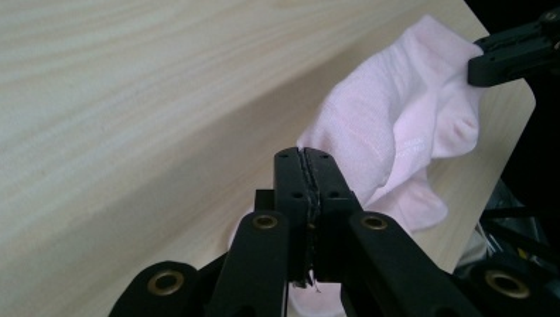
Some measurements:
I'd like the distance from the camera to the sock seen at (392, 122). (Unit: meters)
Maybe 0.166 m.

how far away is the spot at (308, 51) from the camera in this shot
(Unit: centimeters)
It's about 24.1 cm away.

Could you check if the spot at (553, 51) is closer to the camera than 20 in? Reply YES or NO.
YES

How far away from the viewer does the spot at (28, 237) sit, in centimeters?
About 12.6 cm.

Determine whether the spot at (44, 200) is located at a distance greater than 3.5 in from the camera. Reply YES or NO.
YES

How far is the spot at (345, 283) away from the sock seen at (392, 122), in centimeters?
About 10.9 cm, straight-line.

